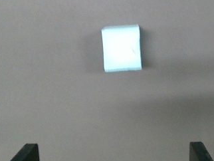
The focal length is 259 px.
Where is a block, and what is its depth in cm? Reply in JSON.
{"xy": [121, 48], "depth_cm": 41.0}
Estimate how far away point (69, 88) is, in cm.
45.4
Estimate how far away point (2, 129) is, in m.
0.470
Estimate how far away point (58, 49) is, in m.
0.442
